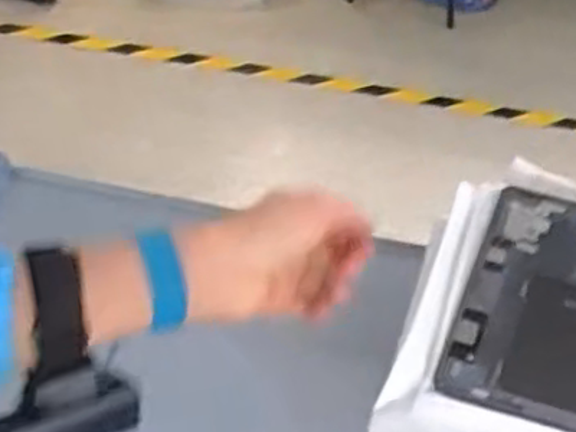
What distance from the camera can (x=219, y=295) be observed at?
0.545 m

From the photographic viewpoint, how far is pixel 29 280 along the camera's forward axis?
501 millimetres

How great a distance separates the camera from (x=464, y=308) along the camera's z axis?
627 millimetres

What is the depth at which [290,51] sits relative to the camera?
2.263m

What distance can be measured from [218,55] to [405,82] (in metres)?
0.462

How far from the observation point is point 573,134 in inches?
81.17

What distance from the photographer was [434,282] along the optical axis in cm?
63.8

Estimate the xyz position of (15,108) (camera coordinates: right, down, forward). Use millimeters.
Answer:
(-633, -261, 2335)

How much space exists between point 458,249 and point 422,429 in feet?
0.439

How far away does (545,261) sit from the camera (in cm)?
63.1

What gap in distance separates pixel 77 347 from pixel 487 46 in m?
1.933

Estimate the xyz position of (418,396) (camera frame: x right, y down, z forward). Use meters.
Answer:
(0.088, 0.121, 0.598)

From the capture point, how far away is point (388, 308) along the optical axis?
78.1 cm

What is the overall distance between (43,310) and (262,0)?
1951 millimetres

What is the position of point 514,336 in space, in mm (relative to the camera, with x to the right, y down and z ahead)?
(159, 85, 613)

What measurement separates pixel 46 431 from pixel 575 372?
0.327 metres

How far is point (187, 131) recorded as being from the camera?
2.252m
